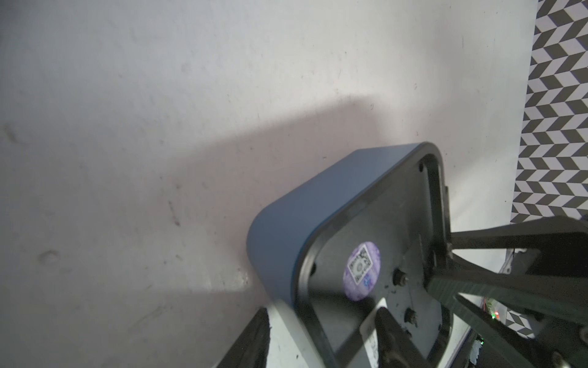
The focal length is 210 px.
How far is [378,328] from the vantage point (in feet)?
0.273

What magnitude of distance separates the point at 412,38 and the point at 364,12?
55 mm

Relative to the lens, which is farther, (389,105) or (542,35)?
(542,35)

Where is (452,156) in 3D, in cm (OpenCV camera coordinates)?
(16.0, -3.1, 21.9)

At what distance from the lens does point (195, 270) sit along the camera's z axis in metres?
0.080

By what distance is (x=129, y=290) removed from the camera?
0.225ft

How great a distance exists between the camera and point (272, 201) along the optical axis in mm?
95

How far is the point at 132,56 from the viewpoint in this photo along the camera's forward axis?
0.062m

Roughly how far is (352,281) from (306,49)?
0.103 metres

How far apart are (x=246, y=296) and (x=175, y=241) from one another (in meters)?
0.040

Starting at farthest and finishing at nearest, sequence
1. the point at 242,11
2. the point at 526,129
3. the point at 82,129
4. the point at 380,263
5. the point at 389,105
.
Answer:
the point at 526,129 → the point at 389,105 → the point at 380,263 → the point at 242,11 → the point at 82,129

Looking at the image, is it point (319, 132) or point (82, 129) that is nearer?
point (82, 129)

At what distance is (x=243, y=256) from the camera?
0.091 metres

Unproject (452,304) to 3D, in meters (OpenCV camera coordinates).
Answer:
(0.089, 0.064, 0.122)

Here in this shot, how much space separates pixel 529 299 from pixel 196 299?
150mm

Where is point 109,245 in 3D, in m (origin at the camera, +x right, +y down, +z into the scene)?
(-0.060, 0.017, 0.064)

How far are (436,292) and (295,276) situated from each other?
0.103 metres

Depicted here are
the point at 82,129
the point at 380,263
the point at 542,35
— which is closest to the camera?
the point at 82,129

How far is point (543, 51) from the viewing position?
38.4 centimetres

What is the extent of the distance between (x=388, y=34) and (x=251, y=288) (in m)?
0.159

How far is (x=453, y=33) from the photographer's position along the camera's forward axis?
18.6 cm

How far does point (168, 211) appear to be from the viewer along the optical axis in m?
0.073
